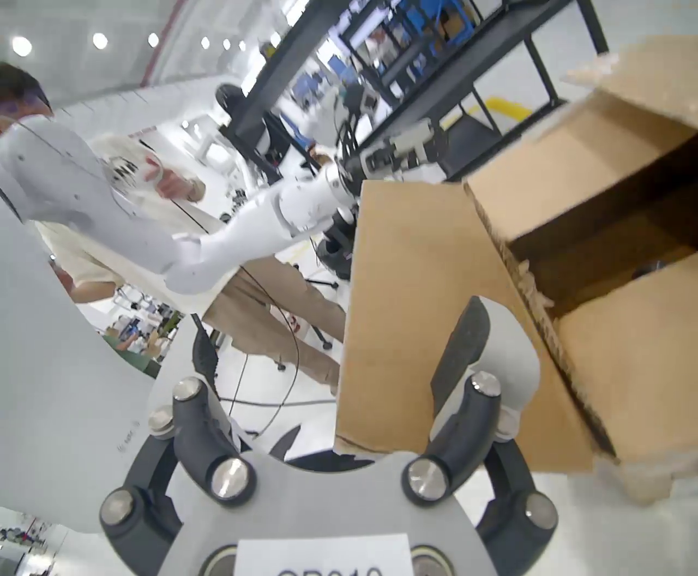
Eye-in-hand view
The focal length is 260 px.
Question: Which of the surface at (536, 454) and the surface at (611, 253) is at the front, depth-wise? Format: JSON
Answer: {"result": "surface at (536, 454)"}

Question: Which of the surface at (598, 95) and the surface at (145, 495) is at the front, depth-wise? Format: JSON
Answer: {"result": "surface at (145, 495)"}

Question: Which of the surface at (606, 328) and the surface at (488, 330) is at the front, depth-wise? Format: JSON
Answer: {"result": "surface at (488, 330)"}

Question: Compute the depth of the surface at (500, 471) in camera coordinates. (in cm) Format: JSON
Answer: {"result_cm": 7.3}

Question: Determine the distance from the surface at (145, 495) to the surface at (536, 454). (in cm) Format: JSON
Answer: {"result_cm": 15.9}

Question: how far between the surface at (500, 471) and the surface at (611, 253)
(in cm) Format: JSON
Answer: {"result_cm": 34.4}

